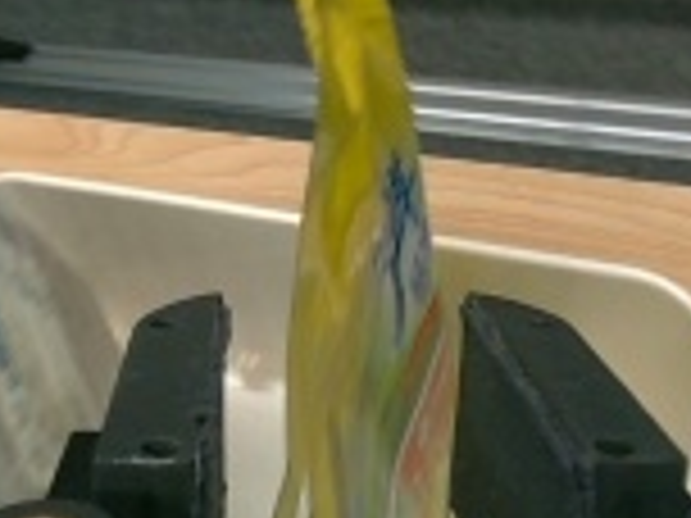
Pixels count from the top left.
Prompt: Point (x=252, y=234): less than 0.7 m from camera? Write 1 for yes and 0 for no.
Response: 1

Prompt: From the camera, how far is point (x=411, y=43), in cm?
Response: Roughly 135.7 cm from the viewpoint.

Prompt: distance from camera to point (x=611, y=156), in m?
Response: Estimated at 1.204 m.

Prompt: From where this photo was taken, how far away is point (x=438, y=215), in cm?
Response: It's about 42.1 cm away.

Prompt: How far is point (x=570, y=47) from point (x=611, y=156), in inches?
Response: ~7.4 in

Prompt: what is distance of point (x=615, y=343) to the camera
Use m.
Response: The depth is 0.272 m.

